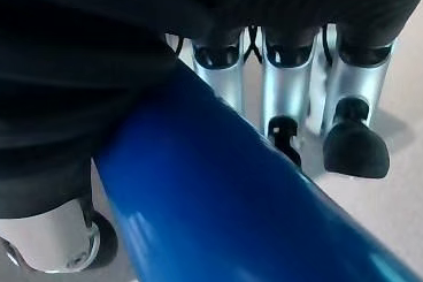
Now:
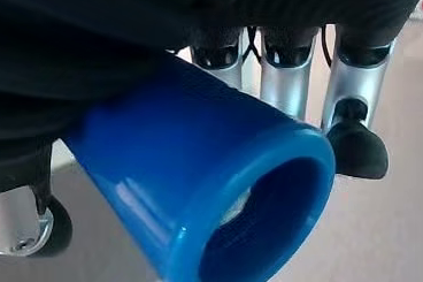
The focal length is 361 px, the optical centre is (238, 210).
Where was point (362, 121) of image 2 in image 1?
on the gripper
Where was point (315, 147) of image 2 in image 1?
moved
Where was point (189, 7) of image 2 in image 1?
on the gripper
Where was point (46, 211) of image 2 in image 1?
on the gripper
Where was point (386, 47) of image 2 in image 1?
on the gripper
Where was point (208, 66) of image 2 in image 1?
on the gripper
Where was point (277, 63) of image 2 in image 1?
on the gripper
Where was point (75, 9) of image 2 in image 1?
on the gripper
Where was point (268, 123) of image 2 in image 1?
on the gripper
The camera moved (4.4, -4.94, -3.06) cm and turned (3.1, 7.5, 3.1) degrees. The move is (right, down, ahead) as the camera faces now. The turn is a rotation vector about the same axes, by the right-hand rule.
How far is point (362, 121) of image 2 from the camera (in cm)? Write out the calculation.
Same point in image 1: it moves with the camera, so can't triangulate
Depth ≈ 13.8 cm
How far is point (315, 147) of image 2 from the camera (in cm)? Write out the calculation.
Same point in image 1: it moved, so can't triangulate
Depth ≈ 8.2 cm
